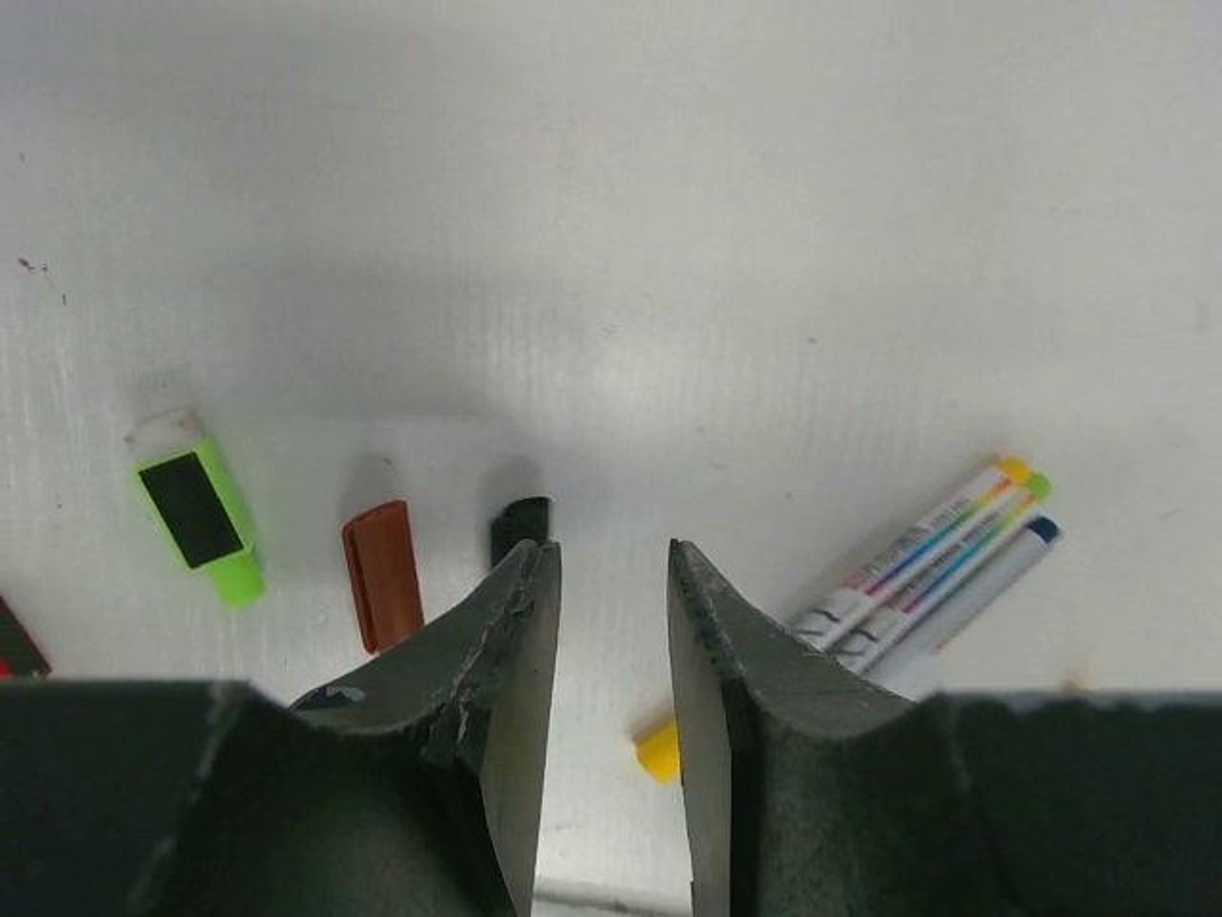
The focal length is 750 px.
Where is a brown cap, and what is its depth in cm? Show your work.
Position in the image: (379, 553)
Endpoints: (352, 583), (414, 571)
Apparent size = √((414 - 352)² + (583 - 571)²) = 63 px
True size ≈ 1.4 cm
Depth = focal length × true size / apparent size = 750 × 1.4 / 63 = 16.7 cm
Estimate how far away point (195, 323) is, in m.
0.150
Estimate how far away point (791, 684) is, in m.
0.077
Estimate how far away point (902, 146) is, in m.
0.195
